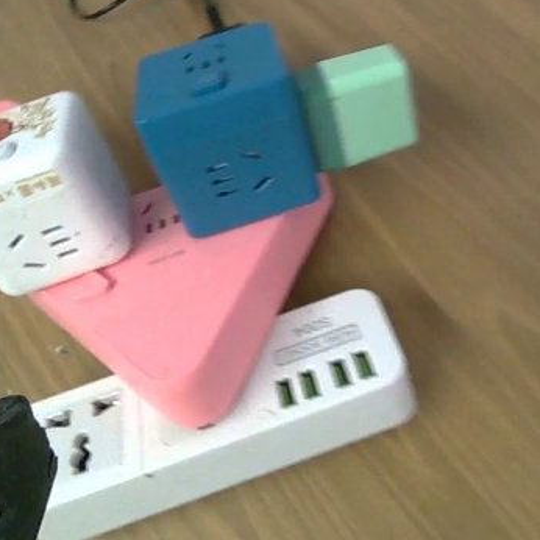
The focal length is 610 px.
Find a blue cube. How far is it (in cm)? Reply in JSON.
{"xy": [217, 113], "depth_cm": 22.0}
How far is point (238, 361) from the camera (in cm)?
22.7
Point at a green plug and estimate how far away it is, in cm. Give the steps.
Pixel: (356, 94)
Opposite edges: (347, 55), (373, 158)
Size in the image = √((373 − 347)² + (158 − 55)²) = 106 px
Physical size ≈ 4.3 cm
Distance = focal length × physical size / size in the image = 610 × 4.3 / 106 = 24.7 cm
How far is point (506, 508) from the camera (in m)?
0.241
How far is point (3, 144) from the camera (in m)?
0.227
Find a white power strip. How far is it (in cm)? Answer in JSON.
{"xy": [328, 386], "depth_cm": 22.8}
